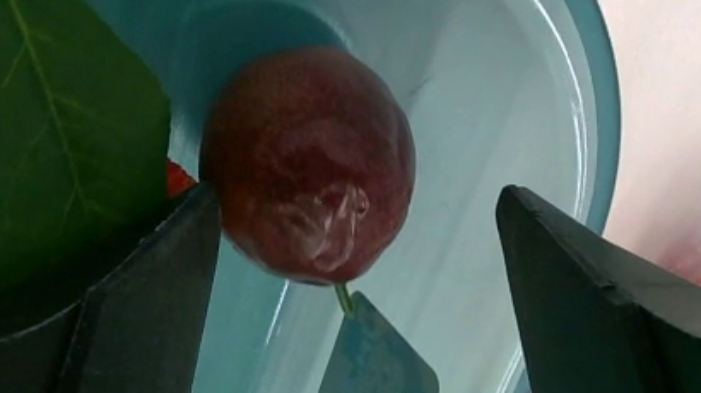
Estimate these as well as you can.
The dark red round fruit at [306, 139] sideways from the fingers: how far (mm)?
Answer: With respect to the gripper tips, the lateral displacement of the dark red round fruit at [306, 139] is 14 mm to the left.
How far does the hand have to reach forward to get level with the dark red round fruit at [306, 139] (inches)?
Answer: The fingertips would draw even with the dark red round fruit at [306, 139] after a forward move of 0.7 in.
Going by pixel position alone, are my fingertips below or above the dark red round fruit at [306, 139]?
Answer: The fingertips appear below the dark red round fruit at [306, 139] in the shot.
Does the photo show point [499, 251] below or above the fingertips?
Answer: In the photo, point [499, 251] is below the fingertips.
